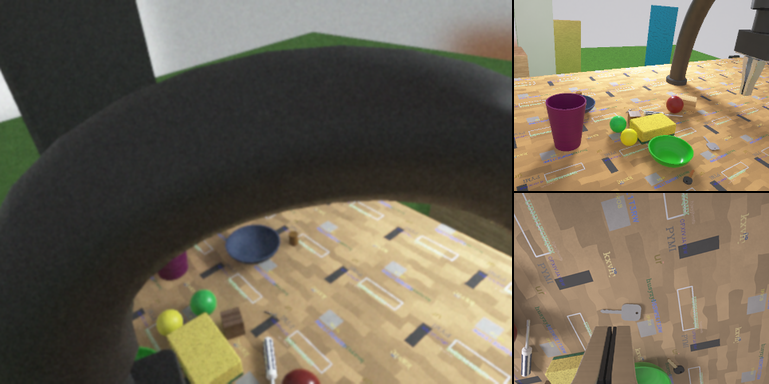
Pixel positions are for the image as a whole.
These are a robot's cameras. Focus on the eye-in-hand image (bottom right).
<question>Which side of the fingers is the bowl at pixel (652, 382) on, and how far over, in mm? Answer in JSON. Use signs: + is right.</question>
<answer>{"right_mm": 48}</answer>
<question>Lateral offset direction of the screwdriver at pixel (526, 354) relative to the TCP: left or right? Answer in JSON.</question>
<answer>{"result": "left"}</answer>
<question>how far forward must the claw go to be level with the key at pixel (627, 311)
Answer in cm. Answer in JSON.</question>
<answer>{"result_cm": 13.1}</answer>
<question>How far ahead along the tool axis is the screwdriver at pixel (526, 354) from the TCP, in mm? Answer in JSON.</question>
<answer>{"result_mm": 116}</answer>
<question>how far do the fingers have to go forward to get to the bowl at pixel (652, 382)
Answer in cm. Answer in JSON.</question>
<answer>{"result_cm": 12.5}</answer>
